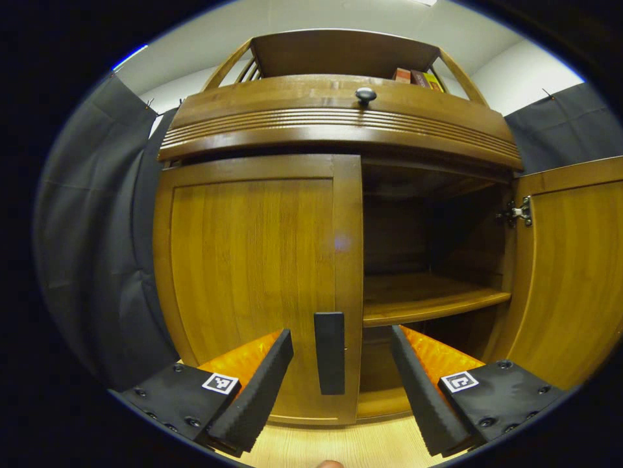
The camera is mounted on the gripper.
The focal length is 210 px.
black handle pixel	329,352
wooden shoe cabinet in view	true
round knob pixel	366,96
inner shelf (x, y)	424,299
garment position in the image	no garment in this image
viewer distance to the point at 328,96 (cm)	21
